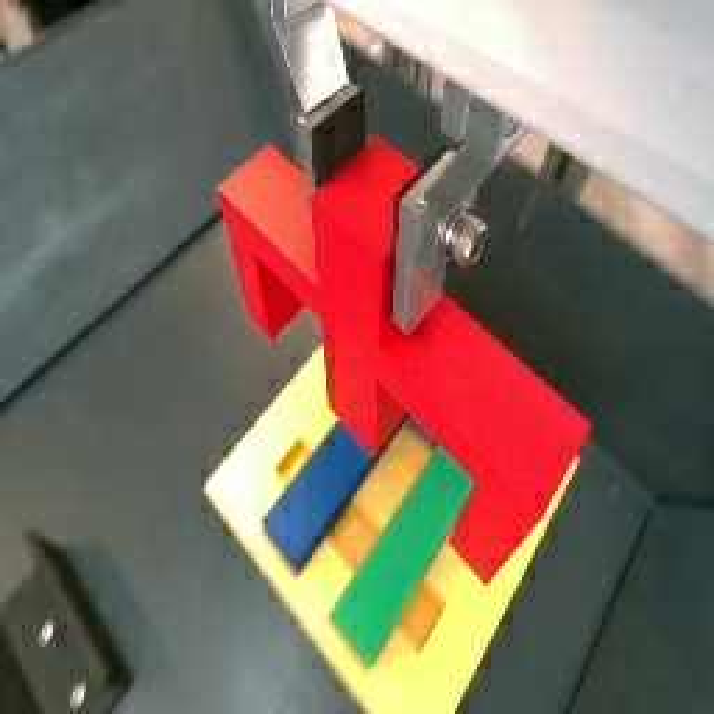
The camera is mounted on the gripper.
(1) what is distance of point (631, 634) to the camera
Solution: About 13.9 in
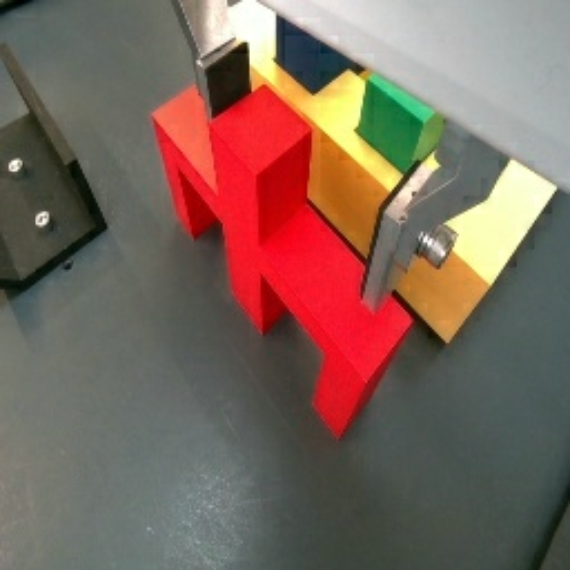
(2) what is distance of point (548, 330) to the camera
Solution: About 8.5 in
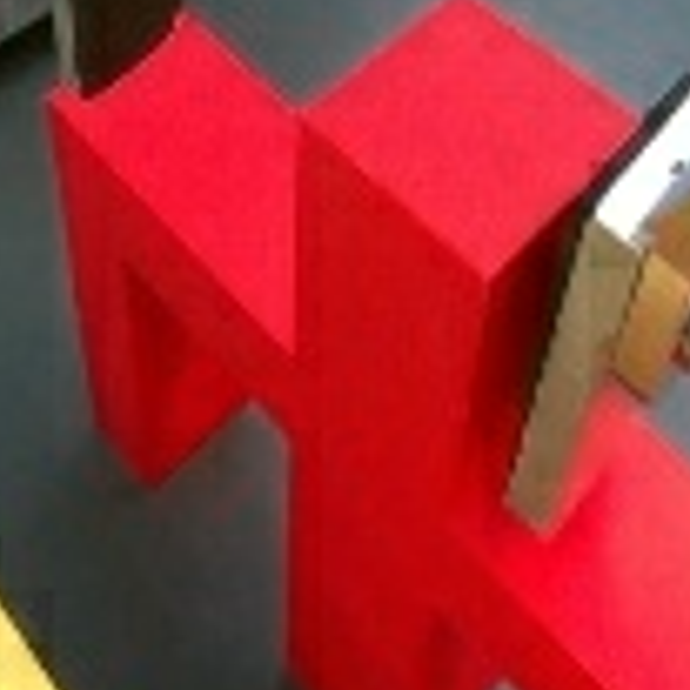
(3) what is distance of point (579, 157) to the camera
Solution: About 5.0 in
